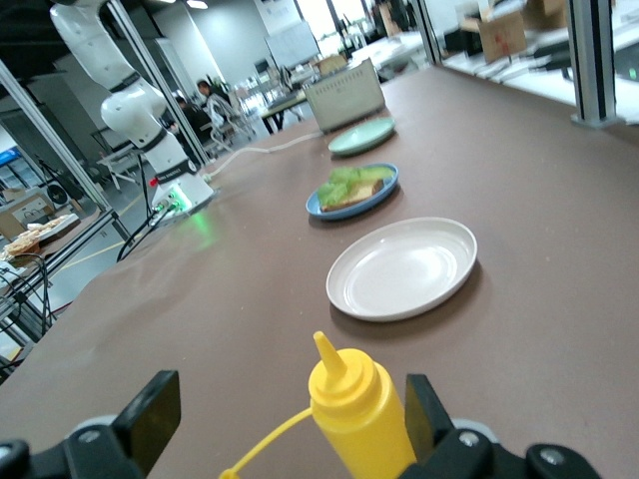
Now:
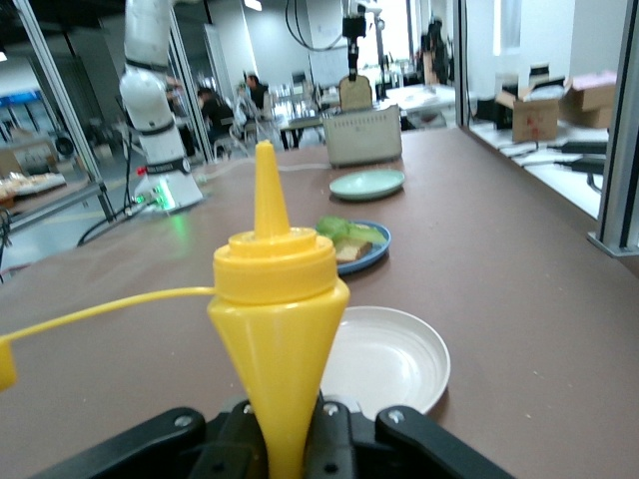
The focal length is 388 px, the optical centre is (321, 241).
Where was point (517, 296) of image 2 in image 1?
[520, 182]
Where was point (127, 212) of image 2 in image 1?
[150, 223]
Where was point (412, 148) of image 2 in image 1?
[394, 95]
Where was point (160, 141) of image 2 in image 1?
[162, 149]
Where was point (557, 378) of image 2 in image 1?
[566, 228]
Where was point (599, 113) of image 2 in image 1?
[562, 13]
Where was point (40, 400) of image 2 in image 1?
[148, 369]
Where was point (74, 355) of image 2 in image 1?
[159, 334]
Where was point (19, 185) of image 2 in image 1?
[38, 232]
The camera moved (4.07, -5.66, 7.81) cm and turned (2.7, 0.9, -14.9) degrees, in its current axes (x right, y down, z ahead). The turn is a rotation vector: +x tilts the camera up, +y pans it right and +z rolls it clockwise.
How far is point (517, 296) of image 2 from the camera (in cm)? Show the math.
Same point in image 1: (520, 182)
Lens distortion: small
Without the rotation = (520, 182) rotated by (-2.7, -0.9, 14.9) degrees = (518, 252)
Parallax in y = 252 - 296 = -44 px
Pixels from centre = 252 - 241 = 11 px
Depth = (focal length × move down - pixels from centre × move ahead) / parallax = (388 × (-5.66) - 11 × 7.81) / (-44) = (-2196.08 - 85.91) / (-44) = -2281.99 / (-44) = 51.9 cm
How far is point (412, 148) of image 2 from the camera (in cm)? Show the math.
Same point in image 1: (394, 95)
Lens distortion: small
Without the rotation = (394, 95) rotated by (-2.7, -0.9, 14.9) degrees = (419, 138)
Parallax in y = 138 - 148 = -10 px
Pixels from centre = 138 - 241 = -103 px
Depth = (focal length × move down - pixels from centre × move ahead) / parallax = (388 × (-5.66) - (-103) × 7.81) / (-10) = (-2196.08 - (-804.43)) / (-10) = -1391.65 / (-10) = 139.2 cm
